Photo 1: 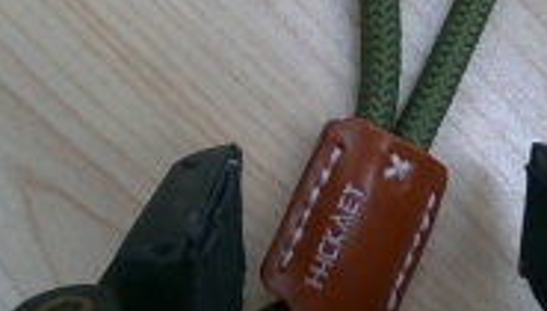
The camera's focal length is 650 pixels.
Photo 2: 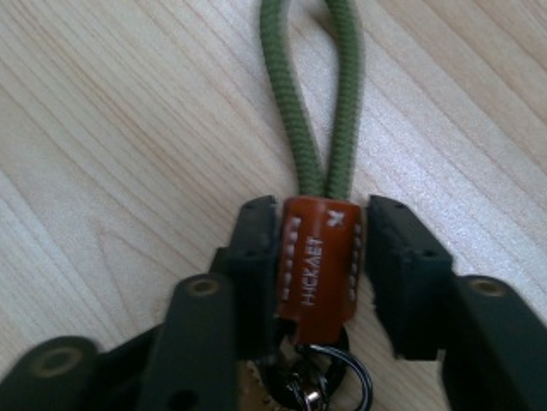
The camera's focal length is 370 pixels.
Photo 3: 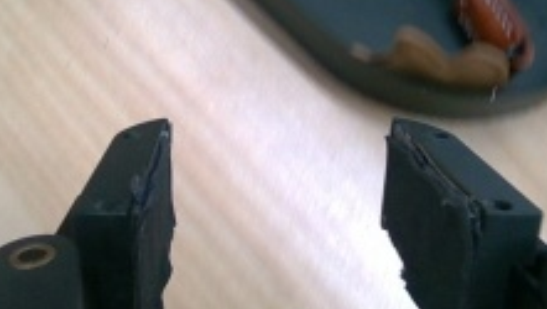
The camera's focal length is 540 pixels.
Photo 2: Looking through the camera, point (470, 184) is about 11cm away.
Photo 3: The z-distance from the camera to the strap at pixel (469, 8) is 23cm.
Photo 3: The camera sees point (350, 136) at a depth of 22cm.
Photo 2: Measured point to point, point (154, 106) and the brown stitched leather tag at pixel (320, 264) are 7cm apart.
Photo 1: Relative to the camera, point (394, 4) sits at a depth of 11cm.
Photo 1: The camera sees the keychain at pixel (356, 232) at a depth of 11cm.
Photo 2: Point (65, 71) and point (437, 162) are 12cm apart.
